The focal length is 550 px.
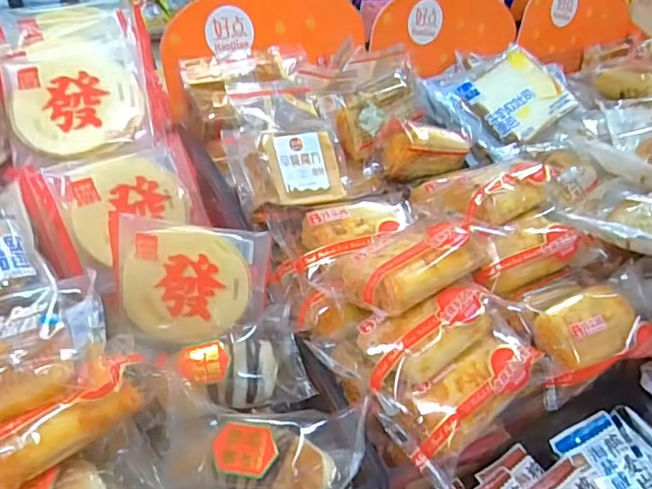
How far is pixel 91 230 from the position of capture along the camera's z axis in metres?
0.51

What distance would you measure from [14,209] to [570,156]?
579 millimetres

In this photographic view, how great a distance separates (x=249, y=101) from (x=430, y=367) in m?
0.31

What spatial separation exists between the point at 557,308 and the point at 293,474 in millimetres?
272

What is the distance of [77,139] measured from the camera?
52.8 cm

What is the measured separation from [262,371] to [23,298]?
7.37 inches

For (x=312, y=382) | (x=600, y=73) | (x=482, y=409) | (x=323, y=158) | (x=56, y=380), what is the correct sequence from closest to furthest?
1. (x=56, y=380)
2. (x=482, y=409)
3. (x=312, y=382)
4. (x=323, y=158)
5. (x=600, y=73)

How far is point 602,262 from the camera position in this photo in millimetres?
562

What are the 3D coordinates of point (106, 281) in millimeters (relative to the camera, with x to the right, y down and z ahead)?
(-199, 34, 516)

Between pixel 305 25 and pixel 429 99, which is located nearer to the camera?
pixel 429 99

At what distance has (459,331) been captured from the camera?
1.390 feet

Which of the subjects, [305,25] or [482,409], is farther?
[305,25]

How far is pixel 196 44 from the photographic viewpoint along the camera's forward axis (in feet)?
2.28

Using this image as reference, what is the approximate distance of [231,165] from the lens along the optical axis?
1.909 feet

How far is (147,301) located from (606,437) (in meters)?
0.42

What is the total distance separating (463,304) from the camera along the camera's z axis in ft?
1.42

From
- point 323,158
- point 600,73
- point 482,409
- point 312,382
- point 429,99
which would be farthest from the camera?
point 600,73

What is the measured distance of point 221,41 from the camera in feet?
2.33

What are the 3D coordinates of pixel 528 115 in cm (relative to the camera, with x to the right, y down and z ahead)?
(25.1, -16.0, 66.9)

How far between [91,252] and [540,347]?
0.41m

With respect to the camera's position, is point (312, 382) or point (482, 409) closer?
point (482, 409)

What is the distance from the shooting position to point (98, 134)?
52.9 cm

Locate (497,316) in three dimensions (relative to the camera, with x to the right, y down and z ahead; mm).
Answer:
(157, 67, 496)
